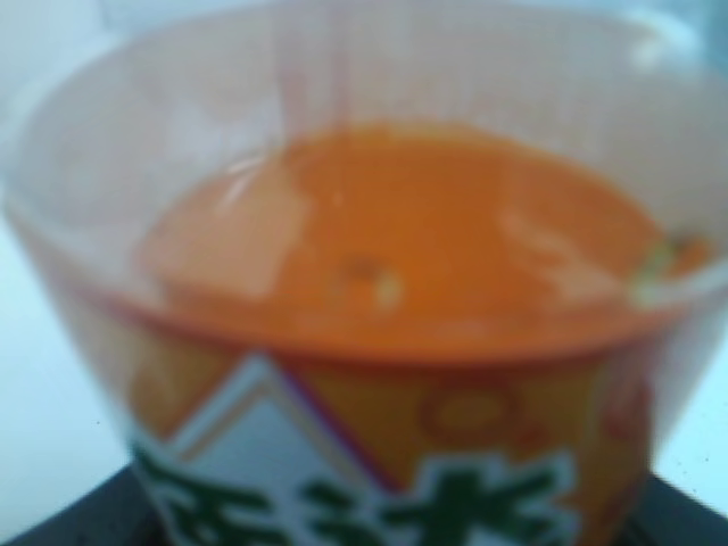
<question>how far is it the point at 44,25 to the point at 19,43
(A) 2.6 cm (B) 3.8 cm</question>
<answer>(B) 3.8 cm</answer>
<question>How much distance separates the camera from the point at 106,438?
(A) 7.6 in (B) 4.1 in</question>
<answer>(A) 7.6 in</answer>
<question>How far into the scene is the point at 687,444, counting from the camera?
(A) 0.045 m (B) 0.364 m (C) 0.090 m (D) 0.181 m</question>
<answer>(D) 0.181 m</answer>
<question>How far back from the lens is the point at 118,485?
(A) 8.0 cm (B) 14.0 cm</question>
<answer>(A) 8.0 cm</answer>
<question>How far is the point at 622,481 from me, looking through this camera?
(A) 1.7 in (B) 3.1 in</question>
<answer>(B) 3.1 in</answer>
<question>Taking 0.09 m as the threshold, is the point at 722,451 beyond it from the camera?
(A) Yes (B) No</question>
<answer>(A) Yes</answer>
